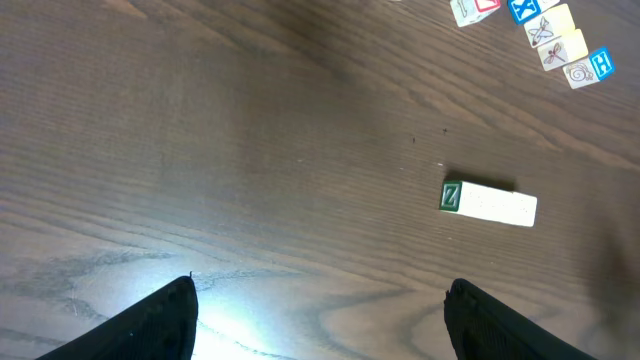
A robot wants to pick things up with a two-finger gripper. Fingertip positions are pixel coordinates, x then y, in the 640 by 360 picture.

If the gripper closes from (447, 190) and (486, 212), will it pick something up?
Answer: No

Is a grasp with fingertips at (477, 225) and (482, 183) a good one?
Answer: Yes

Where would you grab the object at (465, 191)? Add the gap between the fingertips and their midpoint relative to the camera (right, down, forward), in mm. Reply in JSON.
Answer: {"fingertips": [[477, 229], [484, 179]], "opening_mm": 51, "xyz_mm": [163, 25, 332]}

